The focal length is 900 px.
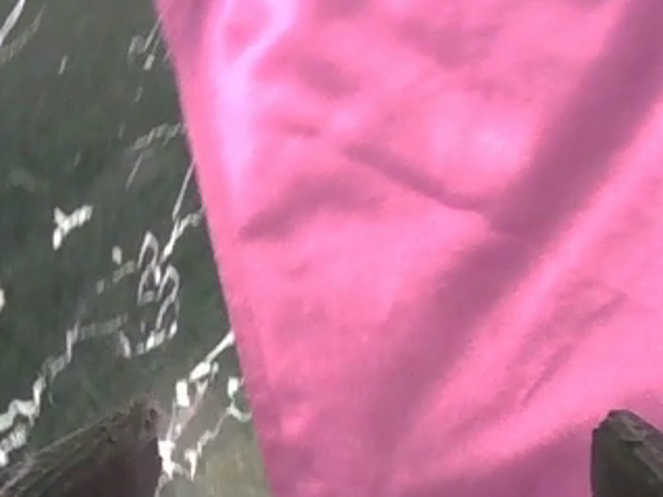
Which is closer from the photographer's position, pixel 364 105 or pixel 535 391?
pixel 535 391

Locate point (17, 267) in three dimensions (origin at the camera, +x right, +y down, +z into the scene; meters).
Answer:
(-0.104, 0.007, 0.313)

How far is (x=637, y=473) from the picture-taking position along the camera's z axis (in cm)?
11.7

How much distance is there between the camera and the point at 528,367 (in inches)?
11.10

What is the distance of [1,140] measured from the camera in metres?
0.320

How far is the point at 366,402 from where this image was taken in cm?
28.8

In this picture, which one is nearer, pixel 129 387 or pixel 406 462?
pixel 406 462

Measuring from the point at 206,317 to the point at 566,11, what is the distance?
0.155 metres

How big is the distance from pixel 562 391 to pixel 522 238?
2.01 inches

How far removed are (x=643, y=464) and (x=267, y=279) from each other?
19.5 centimetres

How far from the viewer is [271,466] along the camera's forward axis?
0.951 feet

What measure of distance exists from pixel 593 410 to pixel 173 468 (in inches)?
5.42

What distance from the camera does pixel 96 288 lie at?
0.308m

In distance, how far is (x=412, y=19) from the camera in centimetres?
30.4

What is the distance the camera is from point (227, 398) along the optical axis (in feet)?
0.975

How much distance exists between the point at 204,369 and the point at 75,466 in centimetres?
18.3

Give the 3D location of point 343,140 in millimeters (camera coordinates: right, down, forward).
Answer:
(5, -35, 302)

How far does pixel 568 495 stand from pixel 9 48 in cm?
23.9

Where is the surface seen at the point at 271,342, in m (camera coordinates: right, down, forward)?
(-0.019, 0.031, 0.296)

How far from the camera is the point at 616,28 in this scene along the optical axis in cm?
29.4
